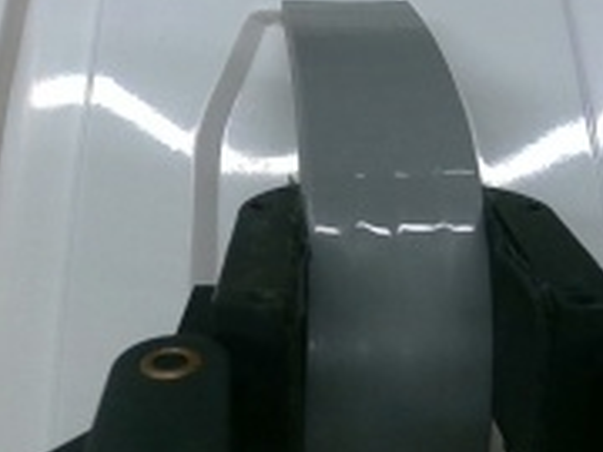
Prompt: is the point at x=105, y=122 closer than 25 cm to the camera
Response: Yes.

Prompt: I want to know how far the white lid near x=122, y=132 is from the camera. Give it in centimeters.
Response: 16.0 cm.

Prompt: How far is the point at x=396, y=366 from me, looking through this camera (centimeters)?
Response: 7.8 cm.

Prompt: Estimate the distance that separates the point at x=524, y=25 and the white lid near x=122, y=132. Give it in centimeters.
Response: 10.1 cm.

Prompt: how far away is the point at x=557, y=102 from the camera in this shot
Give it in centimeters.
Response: 16.7 cm.

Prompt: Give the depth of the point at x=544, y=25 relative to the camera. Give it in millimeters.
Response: 178 mm.

